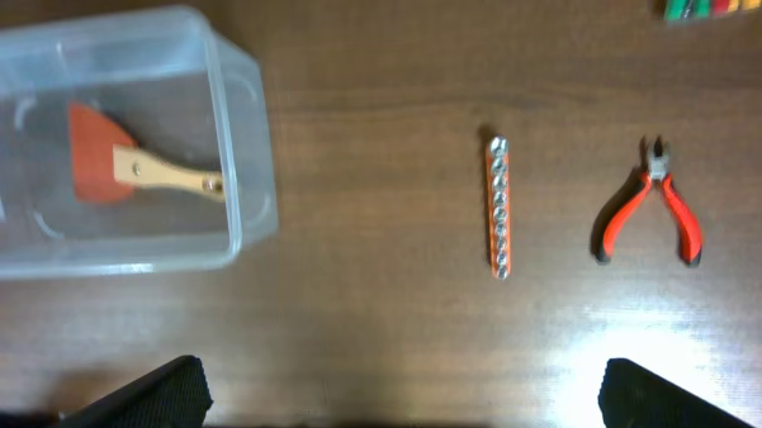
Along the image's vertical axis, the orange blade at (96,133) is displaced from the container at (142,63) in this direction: down.
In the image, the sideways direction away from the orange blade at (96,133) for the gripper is right.
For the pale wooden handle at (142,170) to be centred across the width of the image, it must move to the right.
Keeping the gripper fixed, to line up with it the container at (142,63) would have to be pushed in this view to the right.
